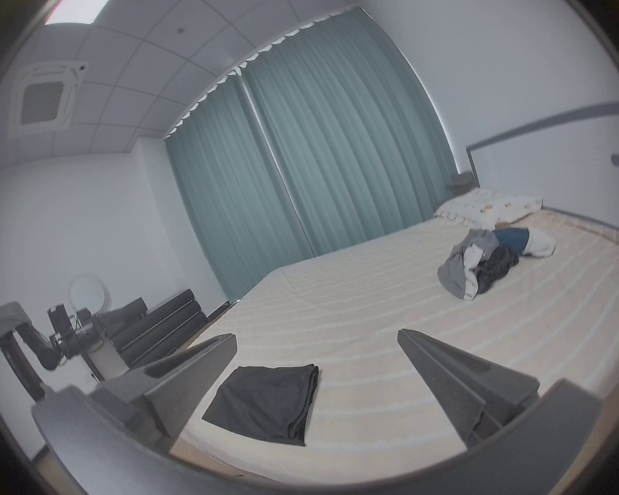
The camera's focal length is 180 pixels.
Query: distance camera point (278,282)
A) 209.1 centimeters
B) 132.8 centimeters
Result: B) 132.8 centimeters
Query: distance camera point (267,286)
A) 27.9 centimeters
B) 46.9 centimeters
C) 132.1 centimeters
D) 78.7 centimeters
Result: C) 132.1 centimeters
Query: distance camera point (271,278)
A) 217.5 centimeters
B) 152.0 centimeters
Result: B) 152.0 centimeters
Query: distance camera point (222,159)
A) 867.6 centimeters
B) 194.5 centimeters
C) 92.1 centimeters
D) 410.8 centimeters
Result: B) 194.5 centimeters
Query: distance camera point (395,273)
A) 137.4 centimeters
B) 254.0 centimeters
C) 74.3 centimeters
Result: C) 74.3 centimeters
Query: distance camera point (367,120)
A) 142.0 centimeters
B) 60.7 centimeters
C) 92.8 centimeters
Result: A) 142.0 centimeters
